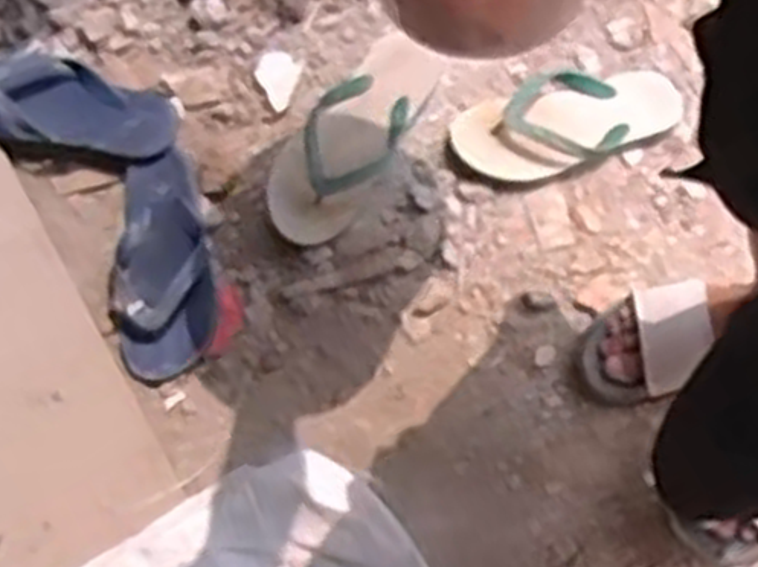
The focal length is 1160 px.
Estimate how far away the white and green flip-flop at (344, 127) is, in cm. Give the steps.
Endpoints: (411, 40), (286, 241)
Physical size ≈ 26.1 cm
Apparent size = √((411 − 286)² + (241 − 40)²) = 237 px
Depth = focal length × physical size / apparent size = 1160 × 26.1 / 237 = 127.7 cm
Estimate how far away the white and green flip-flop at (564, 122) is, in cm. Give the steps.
Endpoints: (452, 159), (674, 86)
Physical size ≈ 26.1 cm
Apparent size = √((674 − 452)² + (159 − 86)²) = 234 px
Depth = focal length × physical size / apparent size = 1160 × 26.1 / 234 = 129.4 cm
